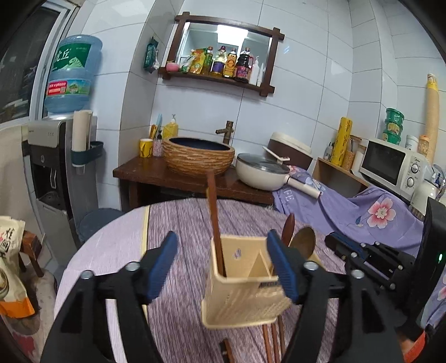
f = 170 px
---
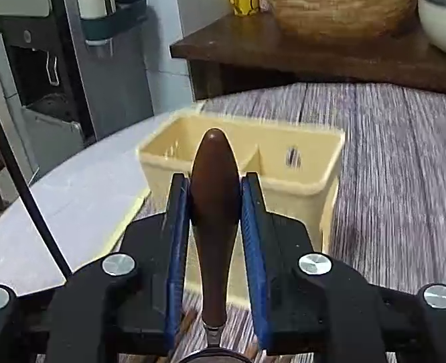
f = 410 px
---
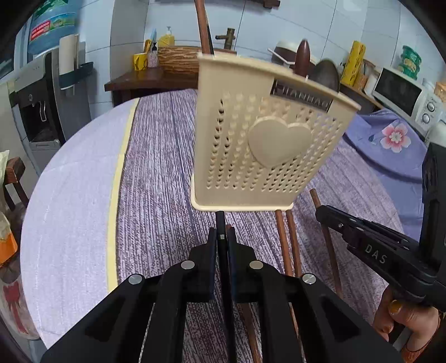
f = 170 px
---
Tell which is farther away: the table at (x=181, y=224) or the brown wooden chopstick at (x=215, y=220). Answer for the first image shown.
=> The table is the farther one.
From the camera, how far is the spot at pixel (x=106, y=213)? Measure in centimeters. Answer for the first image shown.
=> About 78.0 centimeters from the camera.
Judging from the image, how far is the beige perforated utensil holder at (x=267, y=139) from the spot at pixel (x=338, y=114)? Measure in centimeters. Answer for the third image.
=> It comes to 6.8 centimeters.
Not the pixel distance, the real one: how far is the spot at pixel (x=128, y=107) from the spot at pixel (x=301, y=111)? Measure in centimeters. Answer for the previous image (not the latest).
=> It's about 69.7 centimeters.
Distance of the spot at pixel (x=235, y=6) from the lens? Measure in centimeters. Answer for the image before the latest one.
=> 115.6 centimeters.
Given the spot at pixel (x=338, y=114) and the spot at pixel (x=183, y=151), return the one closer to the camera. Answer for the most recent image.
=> That would be the spot at pixel (x=338, y=114).
